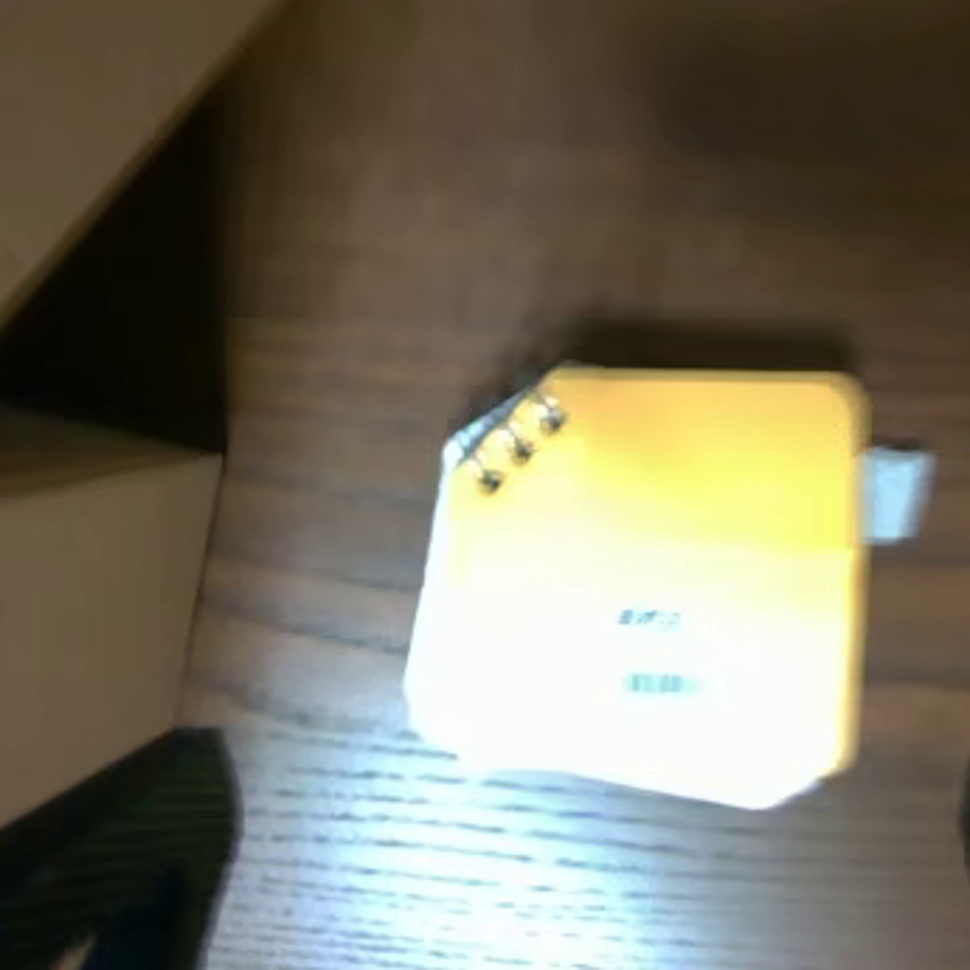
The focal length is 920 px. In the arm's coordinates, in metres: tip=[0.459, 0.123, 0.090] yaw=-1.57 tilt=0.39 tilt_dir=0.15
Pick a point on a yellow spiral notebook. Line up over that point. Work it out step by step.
Yellow spiral notebook: pixel (639, 631)
Going straight down, the gripper lands at: (624, 622)
Error right in the picture ≈ 0.002 m
Error up in the picture ≈ -0.001 m
Picture right, in the arm's axes = (cos(yaw), sin(yaw)) = (cos(-1.57), sin(-1.57)) = (0.001, -1.000)
Picture up, in the arm's axes = (-sin(yaw), cos(yaw)) = (1.000, 0.001)
Move = error right × picture right + error up × picture up = 0.002 × (0.001, -1.000) + (-0.001) × (1.000, 0.001) = (-0.001, -0.002) m
Goal = tip + move = (0.459, 0.123) + (-0.001, -0.002) = (0.458, 0.121) m
Length of the move = √((-0.001)² + (-0.002)²) = 0.002 m
Already lined up (within 0.02 m)? 0.002 < 0.02, so yes
